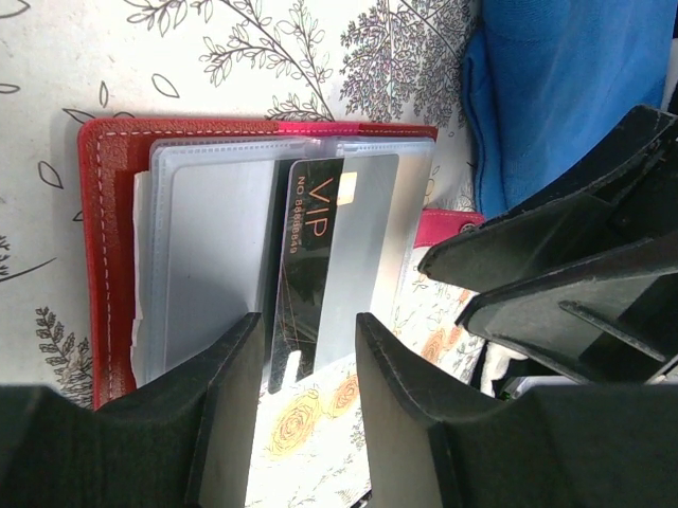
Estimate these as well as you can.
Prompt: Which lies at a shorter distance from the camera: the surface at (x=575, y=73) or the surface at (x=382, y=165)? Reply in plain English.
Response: That would be the surface at (x=382, y=165).

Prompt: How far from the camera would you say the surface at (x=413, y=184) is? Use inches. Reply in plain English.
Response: 7.8 inches.

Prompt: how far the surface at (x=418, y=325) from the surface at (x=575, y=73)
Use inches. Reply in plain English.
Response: My estimate is 6.6 inches.

